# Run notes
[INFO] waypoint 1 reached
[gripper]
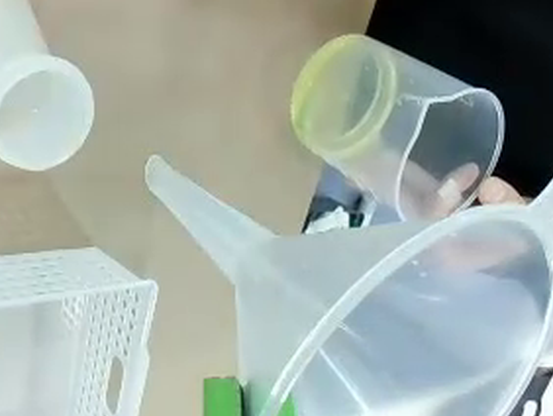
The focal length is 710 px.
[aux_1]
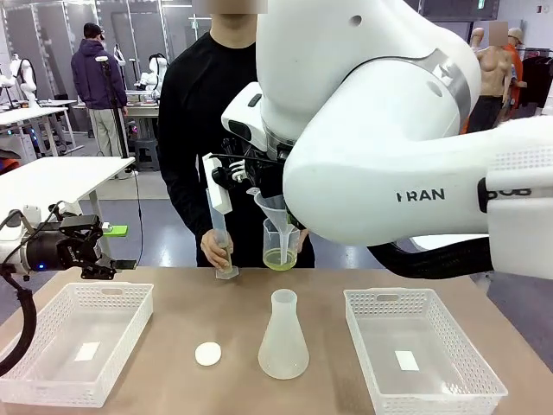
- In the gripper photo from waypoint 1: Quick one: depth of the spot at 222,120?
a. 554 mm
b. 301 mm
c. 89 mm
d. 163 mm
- a
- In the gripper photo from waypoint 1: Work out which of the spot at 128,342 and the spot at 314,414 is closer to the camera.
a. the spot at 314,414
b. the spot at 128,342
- a
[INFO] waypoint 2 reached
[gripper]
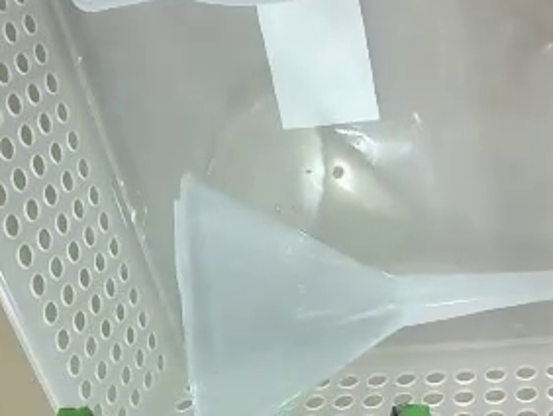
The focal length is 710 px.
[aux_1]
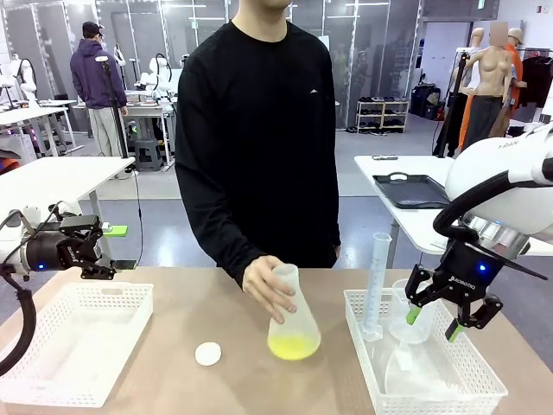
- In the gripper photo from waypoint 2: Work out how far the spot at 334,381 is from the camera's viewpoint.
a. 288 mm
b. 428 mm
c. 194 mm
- a
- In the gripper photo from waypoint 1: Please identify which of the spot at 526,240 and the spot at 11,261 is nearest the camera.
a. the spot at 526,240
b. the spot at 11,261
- a
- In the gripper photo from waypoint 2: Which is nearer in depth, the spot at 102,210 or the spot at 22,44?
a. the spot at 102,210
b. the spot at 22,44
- b
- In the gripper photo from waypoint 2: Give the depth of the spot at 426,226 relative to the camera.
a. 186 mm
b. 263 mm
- b
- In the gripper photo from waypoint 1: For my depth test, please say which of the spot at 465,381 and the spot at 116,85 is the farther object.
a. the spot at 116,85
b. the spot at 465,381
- a
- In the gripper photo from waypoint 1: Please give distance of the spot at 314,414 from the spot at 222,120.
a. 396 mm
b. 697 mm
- a
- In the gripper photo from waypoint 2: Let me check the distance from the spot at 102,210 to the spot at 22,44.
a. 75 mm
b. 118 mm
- a
